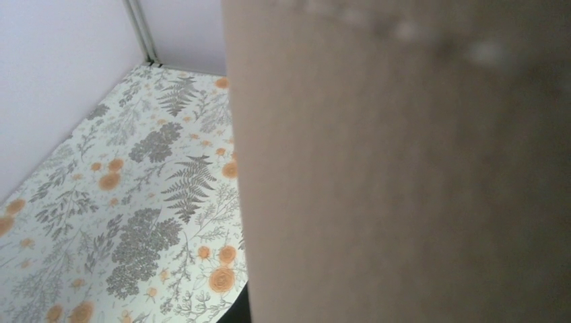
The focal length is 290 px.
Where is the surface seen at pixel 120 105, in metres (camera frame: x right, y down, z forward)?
(-0.404, -0.135, 0.704)

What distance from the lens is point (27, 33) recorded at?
0.525m

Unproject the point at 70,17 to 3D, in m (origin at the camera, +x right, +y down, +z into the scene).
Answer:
(-0.450, -0.299, 0.600)

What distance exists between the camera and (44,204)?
1.738ft

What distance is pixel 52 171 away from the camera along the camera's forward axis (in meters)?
0.578

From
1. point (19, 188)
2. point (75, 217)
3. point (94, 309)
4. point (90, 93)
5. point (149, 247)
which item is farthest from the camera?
point (90, 93)

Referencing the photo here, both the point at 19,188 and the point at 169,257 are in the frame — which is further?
the point at 19,188

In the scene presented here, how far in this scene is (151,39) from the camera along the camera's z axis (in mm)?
824

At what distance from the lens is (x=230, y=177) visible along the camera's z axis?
57.7 centimetres

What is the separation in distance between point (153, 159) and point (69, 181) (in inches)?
6.27

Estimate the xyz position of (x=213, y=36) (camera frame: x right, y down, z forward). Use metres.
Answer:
(-0.199, -0.335, 0.784)

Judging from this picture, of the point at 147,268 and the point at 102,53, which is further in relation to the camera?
the point at 102,53

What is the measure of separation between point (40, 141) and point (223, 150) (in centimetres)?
36.8

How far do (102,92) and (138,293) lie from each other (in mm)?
524

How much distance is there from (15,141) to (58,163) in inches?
3.02

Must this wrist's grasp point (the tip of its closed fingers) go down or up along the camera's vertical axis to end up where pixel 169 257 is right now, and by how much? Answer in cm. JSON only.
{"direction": "down", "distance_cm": 12.4}

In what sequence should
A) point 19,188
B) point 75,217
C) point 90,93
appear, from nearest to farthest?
point 75,217 < point 19,188 < point 90,93

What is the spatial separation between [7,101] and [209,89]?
0.389 meters

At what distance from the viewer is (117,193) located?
548 millimetres

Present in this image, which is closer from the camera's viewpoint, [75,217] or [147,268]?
[147,268]

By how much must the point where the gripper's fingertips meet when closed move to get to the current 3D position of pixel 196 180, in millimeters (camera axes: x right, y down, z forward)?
(-178, 5, 476)

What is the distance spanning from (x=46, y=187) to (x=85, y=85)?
0.834ft

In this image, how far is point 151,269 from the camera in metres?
0.461

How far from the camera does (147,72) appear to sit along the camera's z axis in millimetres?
793

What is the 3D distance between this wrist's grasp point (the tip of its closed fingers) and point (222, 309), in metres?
0.392

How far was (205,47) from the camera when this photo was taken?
0.812 m
